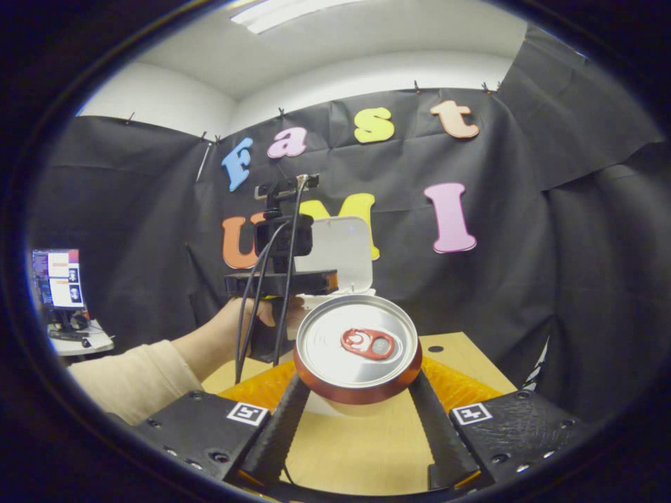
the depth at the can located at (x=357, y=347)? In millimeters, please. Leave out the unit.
98

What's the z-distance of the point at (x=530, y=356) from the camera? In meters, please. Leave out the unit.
0.578

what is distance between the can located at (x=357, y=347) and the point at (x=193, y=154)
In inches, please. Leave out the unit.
63.5

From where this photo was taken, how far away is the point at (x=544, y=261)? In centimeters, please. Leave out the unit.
58.5

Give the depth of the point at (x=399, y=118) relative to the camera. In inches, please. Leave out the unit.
34.0

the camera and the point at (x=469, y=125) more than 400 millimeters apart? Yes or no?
yes

